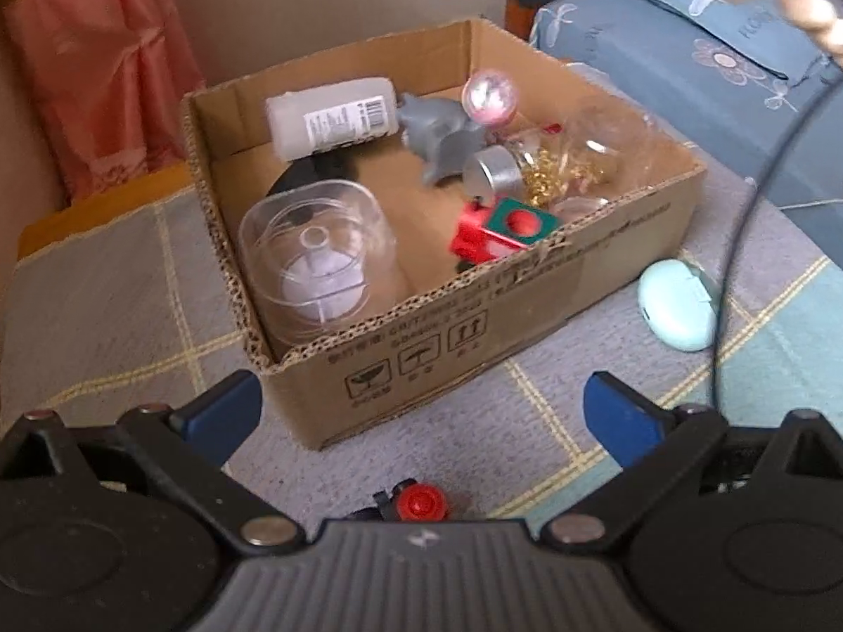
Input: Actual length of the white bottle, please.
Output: 8.7 cm
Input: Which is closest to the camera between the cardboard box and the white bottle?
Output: the cardboard box
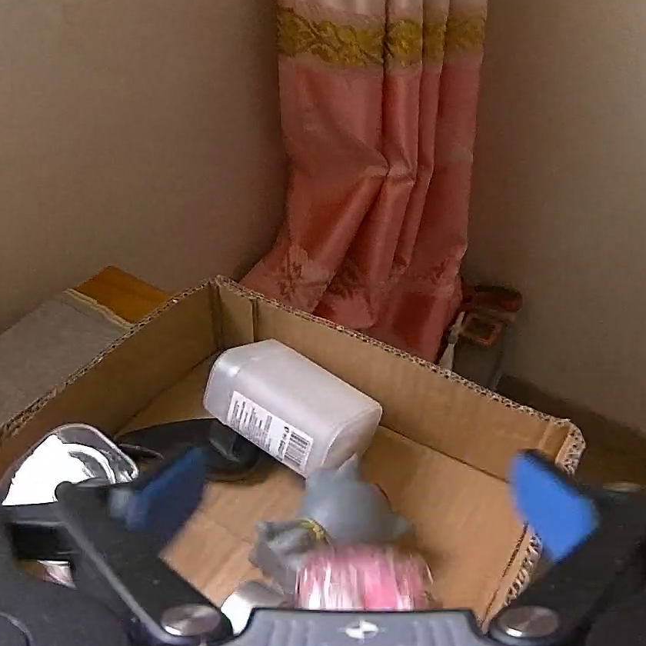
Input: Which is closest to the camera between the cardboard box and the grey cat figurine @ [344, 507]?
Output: the grey cat figurine
